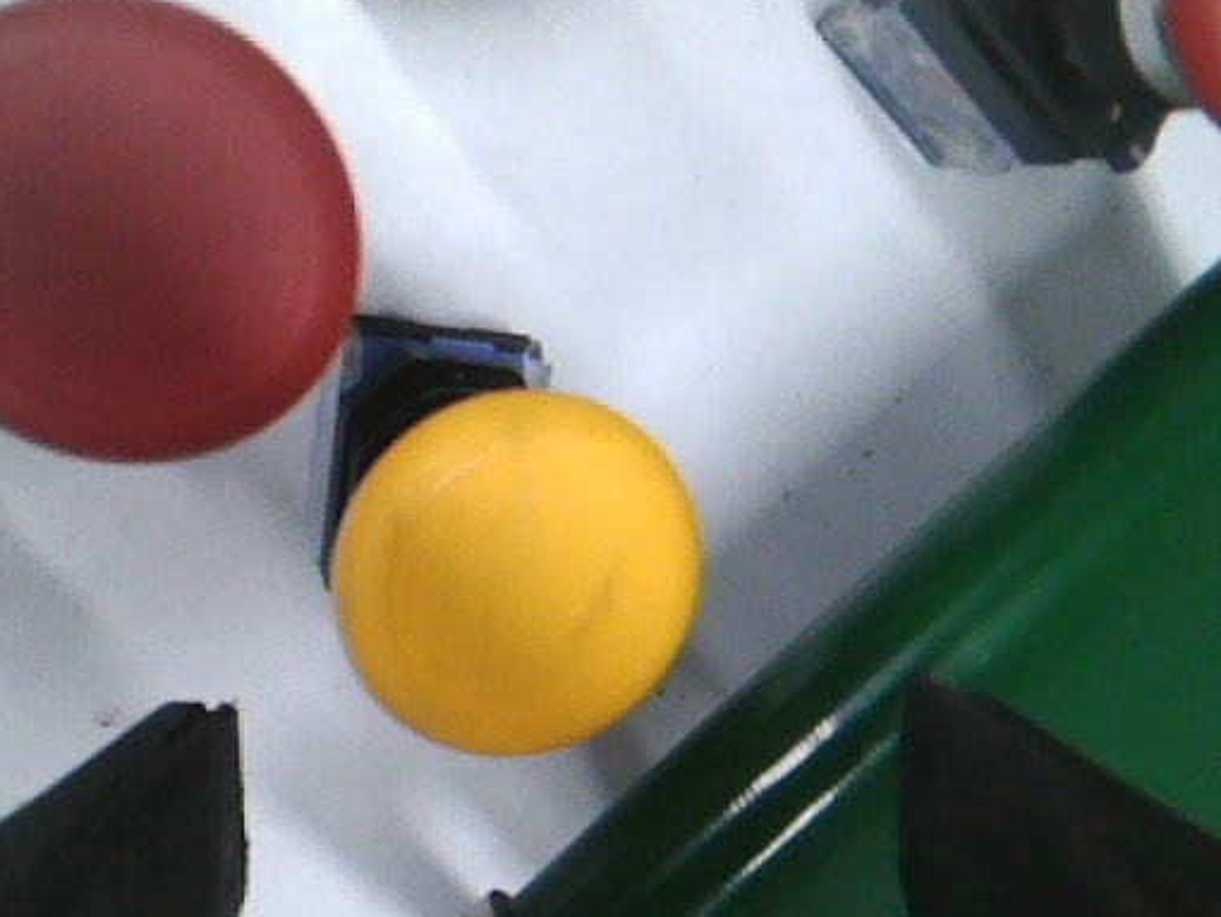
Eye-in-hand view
the yellow button at pixel (518, 559) measured width: 0.037 meters
range to the glossy red button at pixel (116, 216): 0.095 meters
